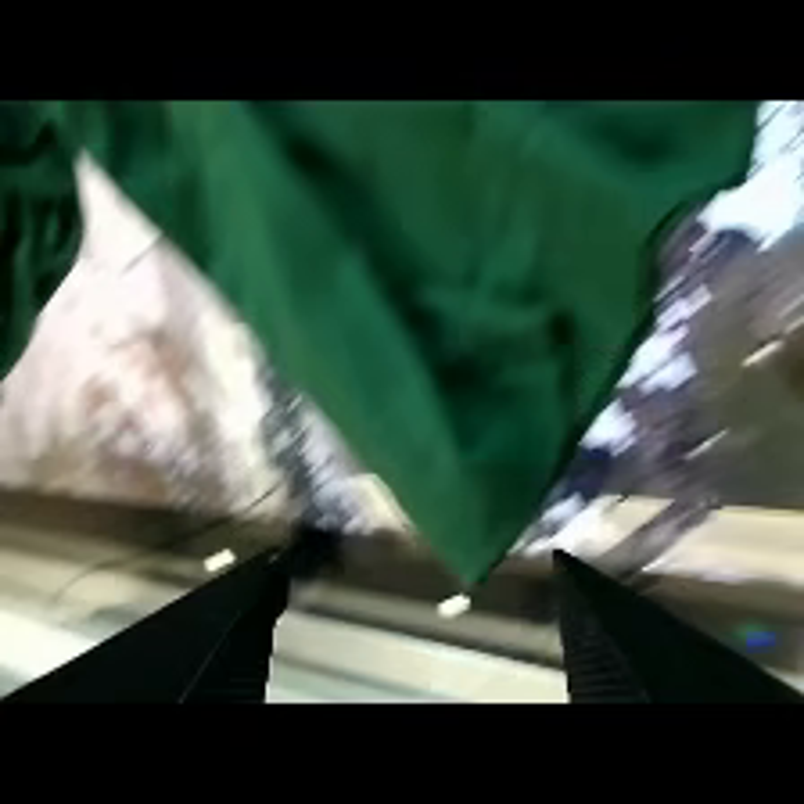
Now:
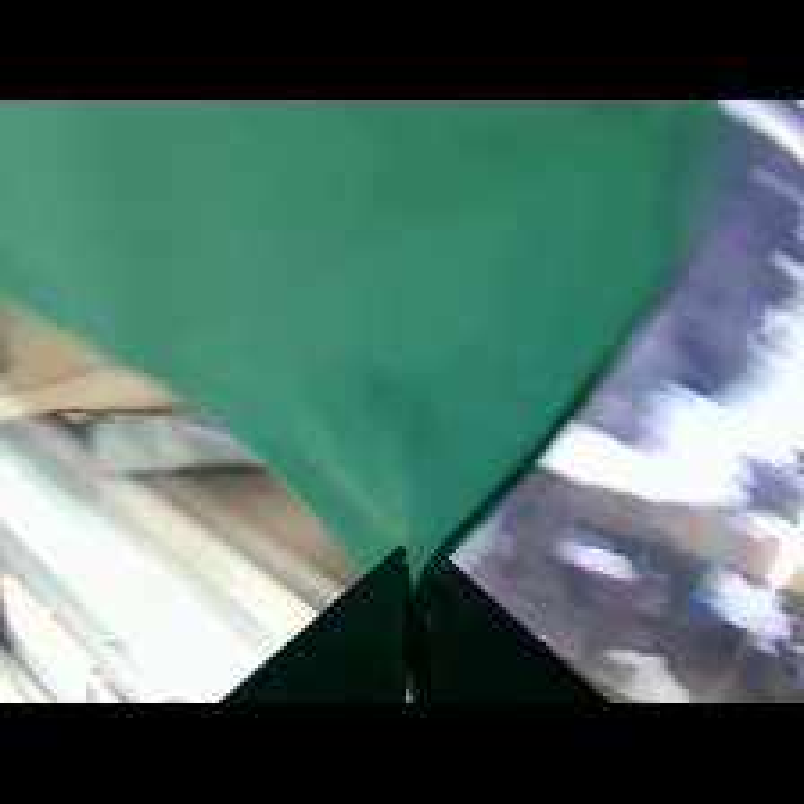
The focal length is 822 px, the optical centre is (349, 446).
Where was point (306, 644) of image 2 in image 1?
on the gripper
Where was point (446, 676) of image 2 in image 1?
on the gripper
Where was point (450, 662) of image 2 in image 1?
on the gripper
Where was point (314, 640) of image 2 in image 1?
on the gripper
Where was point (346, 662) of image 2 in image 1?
on the gripper
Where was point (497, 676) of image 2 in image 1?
on the gripper
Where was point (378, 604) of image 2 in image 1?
on the gripper
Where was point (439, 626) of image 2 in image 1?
on the gripper
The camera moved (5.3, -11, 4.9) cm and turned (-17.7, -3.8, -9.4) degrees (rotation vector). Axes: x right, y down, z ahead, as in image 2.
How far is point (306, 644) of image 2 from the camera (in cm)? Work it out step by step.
Match in image 1: it moves with the camera, so can't triangulate
Estimated depth ≈ 11.9 cm
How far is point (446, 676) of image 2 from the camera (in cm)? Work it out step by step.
Match in image 1: it moves with the camera, so can't triangulate
Estimated depth ≈ 12.1 cm
